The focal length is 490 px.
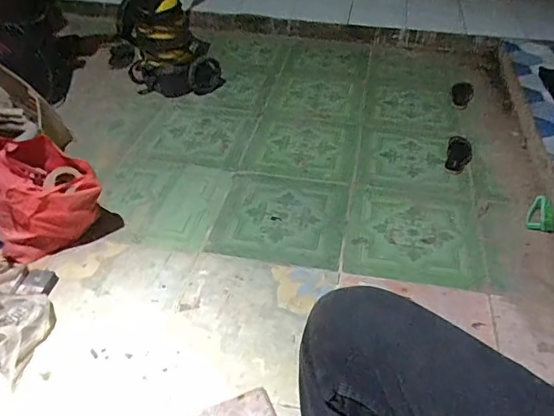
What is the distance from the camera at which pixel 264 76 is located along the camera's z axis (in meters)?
1.995

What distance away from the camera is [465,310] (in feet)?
3.933

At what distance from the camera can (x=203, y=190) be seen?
4.980 feet

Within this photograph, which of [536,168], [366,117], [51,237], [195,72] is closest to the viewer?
[51,237]

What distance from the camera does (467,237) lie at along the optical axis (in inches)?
54.74

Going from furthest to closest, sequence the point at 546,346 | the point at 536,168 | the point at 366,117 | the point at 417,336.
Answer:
the point at 366,117 > the point at 536,168 > the point at 546,346 > the point at 417,336

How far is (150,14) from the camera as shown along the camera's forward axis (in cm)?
179.0

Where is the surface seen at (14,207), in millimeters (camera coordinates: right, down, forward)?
(-646, -1, 1236)

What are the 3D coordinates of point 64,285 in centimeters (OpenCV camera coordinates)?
(-53.8, 19.7, 127.0)

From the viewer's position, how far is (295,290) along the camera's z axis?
1261 mm

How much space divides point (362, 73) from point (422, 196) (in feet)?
2.262

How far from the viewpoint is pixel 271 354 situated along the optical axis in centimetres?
112.2

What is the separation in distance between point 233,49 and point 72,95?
64.2 centimetres

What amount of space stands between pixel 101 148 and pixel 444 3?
1.542m

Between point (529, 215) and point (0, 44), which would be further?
point (0, 44)

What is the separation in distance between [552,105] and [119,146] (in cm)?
157.6

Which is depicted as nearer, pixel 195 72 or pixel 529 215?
pixel 529 215

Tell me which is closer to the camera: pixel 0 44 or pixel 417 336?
pixel 417 336

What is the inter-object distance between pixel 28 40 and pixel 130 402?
1.387 m

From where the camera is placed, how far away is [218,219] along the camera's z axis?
1.439 meters

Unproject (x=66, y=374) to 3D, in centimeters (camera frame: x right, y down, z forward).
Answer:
(-46.3, 36.6, 109.9)

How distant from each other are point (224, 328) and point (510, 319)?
2.315 feet

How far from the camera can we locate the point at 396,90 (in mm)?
1952
